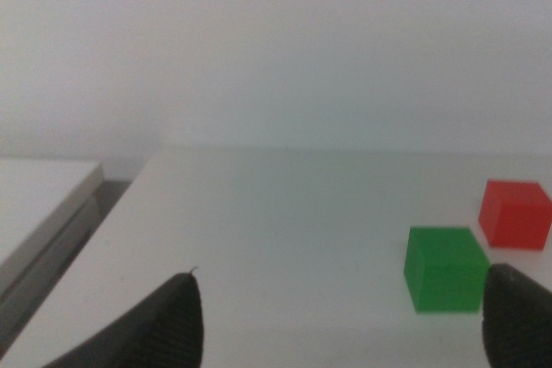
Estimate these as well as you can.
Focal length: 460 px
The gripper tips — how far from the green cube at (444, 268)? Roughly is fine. Looks like 24 cm.
